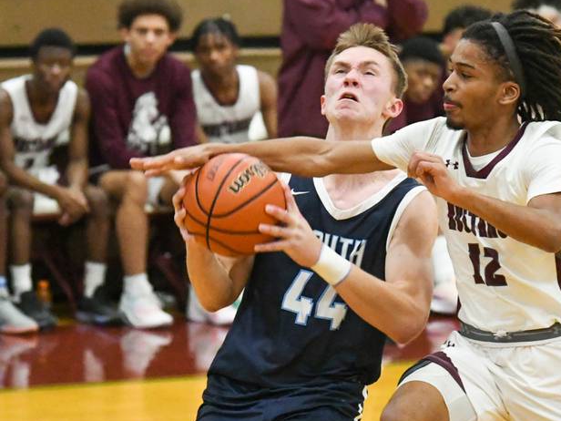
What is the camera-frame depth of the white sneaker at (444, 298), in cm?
1342.9
